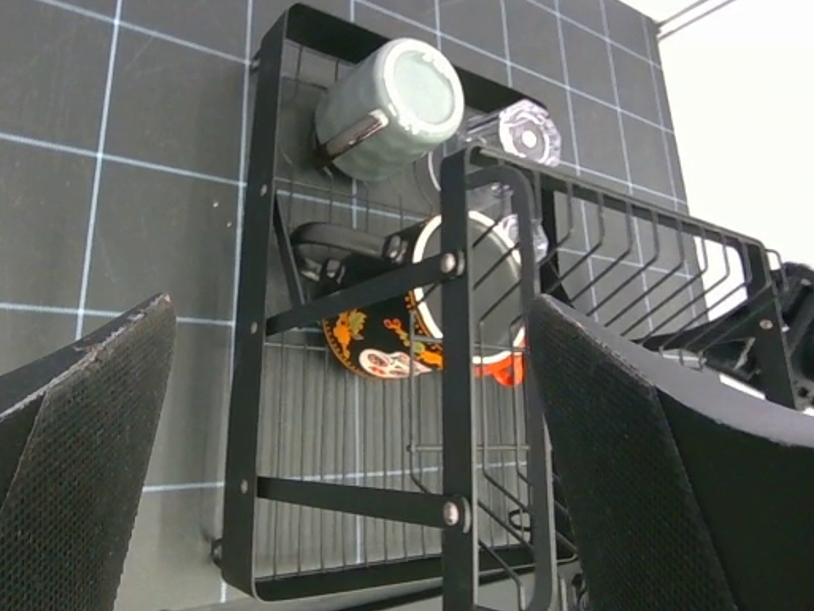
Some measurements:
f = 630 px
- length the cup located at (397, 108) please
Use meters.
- 0.119 m
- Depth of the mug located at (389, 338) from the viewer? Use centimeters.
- 40.2 cm
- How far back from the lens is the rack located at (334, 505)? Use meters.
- 0.291 m
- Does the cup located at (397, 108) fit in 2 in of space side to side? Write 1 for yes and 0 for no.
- 0
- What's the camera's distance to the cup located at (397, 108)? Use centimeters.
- 43.6 cm
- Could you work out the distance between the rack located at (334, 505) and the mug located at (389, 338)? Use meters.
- 0.130 m
